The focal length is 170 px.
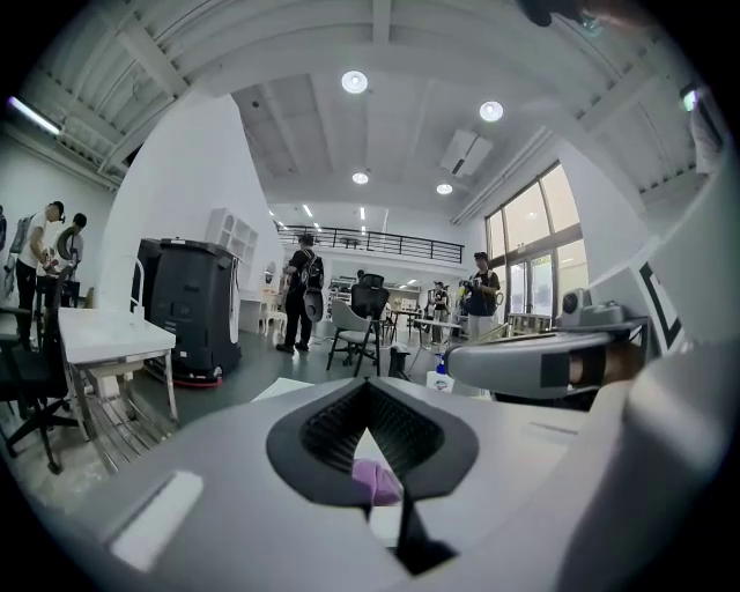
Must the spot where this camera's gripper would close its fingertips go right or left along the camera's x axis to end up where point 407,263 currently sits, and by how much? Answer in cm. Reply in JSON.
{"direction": "right", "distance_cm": 160.5}

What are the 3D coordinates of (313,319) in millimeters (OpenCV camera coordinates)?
(-654, 383, 2258)

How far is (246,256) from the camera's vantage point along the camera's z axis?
2.739 m

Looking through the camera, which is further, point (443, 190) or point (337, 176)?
point (337, 176)

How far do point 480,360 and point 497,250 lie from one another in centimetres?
650.0

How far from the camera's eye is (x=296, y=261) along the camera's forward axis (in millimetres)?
2290

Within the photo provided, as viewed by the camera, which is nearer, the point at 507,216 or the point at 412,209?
the point at 507,216

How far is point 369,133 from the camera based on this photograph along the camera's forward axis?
426.3 centimetres

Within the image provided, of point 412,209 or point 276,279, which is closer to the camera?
point 276,279

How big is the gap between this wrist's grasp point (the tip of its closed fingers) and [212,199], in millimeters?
3078

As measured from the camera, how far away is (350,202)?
633.5cm

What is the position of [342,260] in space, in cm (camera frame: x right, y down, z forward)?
(-73.6, -111.7, 628.1)

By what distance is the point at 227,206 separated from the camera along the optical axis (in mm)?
2186

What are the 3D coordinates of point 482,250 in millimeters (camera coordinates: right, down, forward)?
(4107, -1403, 5198)

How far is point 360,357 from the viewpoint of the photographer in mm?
1523

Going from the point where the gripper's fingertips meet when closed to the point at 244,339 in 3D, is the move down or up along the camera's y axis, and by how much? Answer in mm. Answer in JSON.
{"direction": "down", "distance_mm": 658}

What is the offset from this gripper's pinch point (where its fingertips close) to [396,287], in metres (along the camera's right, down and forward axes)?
(1.359, -0.213, 6.987)

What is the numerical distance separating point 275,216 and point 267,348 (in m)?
7.225

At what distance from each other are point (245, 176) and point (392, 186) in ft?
17.614

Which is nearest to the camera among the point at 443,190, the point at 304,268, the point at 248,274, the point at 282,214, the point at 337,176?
the point at 304,268

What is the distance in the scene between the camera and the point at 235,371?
1.246 meters

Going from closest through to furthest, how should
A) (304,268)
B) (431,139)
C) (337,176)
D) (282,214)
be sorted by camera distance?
(304,268) → (431,139) → (337,176) → (282,214)

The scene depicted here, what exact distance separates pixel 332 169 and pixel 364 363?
704.6cm

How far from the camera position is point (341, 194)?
6309 mm

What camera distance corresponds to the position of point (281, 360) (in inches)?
71.33

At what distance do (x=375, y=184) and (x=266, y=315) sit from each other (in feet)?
19.805

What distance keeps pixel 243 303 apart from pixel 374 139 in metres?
5.845
